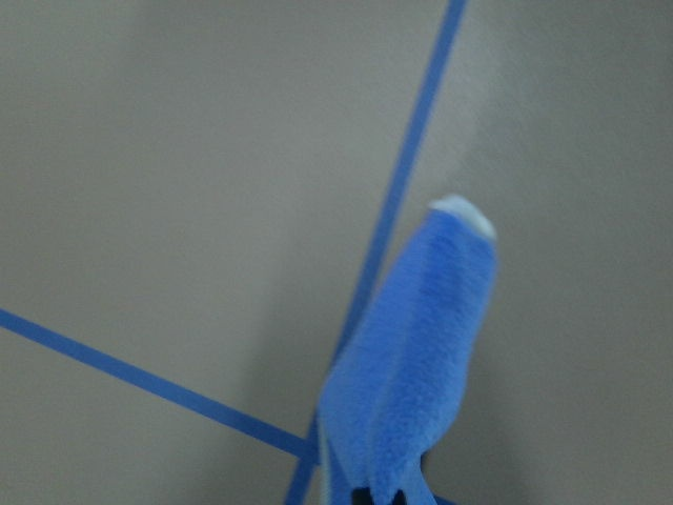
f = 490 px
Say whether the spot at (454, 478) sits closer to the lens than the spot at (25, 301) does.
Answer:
Yep.
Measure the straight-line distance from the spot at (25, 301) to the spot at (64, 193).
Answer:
85 millimetres.
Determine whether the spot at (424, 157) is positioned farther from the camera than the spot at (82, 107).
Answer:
Nope.
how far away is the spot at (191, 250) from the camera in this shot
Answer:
342 millimetres.
